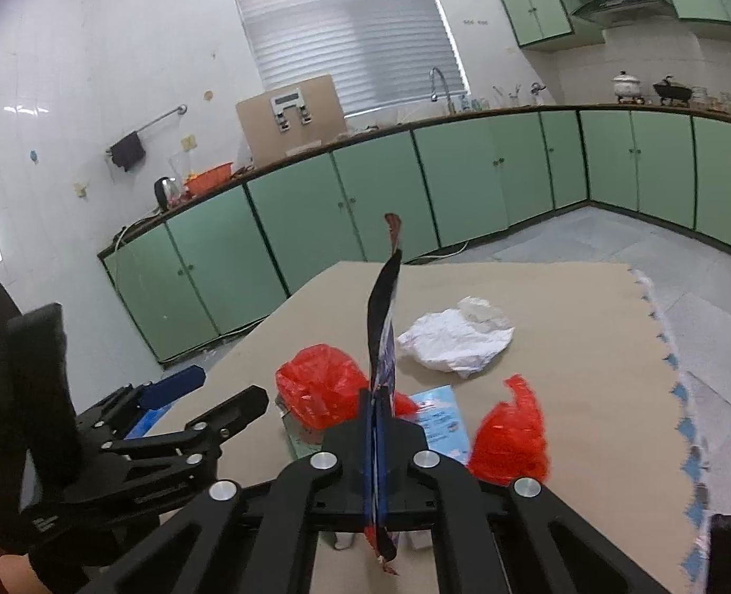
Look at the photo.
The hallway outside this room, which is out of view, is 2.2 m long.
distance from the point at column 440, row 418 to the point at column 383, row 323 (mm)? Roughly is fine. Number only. 137
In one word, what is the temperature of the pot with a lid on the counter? Unknown
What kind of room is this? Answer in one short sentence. It looks like a kitchen.
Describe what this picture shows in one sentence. A black gripper is held over a table with red plastic bags, a crumpled white item and a light blue item on it, with green cabinets along the walls behind.
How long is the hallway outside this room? 2.2 m
